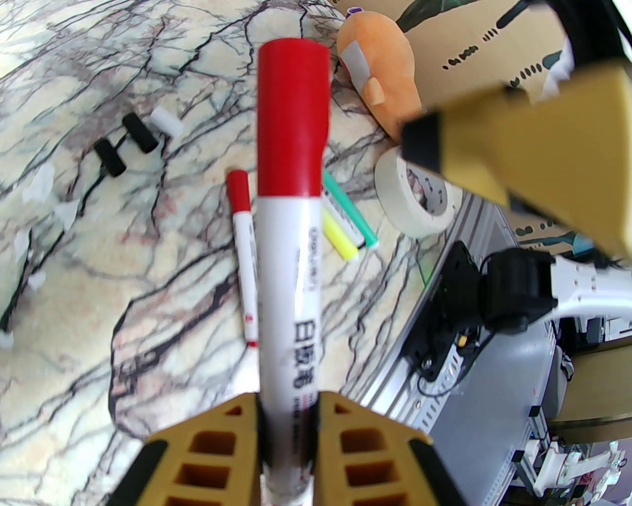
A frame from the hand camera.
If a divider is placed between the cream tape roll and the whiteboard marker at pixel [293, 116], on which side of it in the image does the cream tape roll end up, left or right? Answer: Right.
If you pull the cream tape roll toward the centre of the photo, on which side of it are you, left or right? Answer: Left.
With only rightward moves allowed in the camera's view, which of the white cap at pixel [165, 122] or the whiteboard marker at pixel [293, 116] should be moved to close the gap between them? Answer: The white cap.
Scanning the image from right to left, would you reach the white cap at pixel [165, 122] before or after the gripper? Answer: After.
